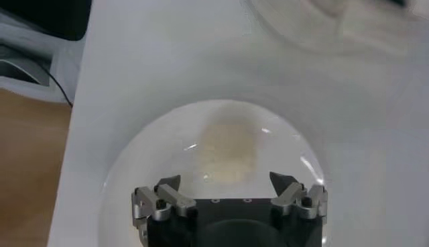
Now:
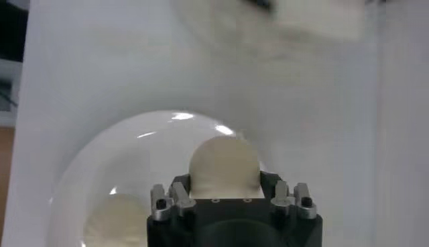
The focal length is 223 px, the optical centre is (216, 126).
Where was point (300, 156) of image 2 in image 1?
[355, 160]
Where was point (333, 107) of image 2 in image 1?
[396, 112]
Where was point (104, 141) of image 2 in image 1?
[161, 125]
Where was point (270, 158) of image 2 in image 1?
[324, 159]
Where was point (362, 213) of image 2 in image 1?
[414, 229]
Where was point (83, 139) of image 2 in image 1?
[138, 120]
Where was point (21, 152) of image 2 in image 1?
[78, 128]
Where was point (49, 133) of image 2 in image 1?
[106, 111]
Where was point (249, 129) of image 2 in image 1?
[306, 126]
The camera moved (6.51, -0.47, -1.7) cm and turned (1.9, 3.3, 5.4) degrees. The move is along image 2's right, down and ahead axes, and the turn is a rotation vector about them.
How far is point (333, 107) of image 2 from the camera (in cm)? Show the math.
In image 1: (396, 112)
Lens distortion: small
Without the rotation = (396, 112) rotated by (-1.9, -3.3, -5.4) degrees = (374, 104)
Disparity in x = 374 - 333 = 41 px
Pixels from centre = 374 - 216 = 158 px
Depth = (focal length * move right - pixels from centre * move ahead) / disparity = (223 * 6.51 - 158 * (-1.7)) / 41 = (1451.73 - (-268.6)) / 41 = 1720.33 / 41 = 42.0 cm
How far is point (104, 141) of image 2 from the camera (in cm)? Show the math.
In image 1: (161, 125)
Lens distortion: small
Without the rotation = (161, 125) rotated by (-1.9, -3.3, -5.4) degrees = (148, 138)
Disparity in x = 148 - 104 = 44 px
Pixels from centre = 148 - 216 = -68 px
Depth = (focal length * move right - pixels from centre * move ahead) / disparity = (223 * 6.51 - (-68) * (-1.7)) / 44 = (1451.73 - 115.6) / 44 = 1336.13 / 44 = 30.4 cm
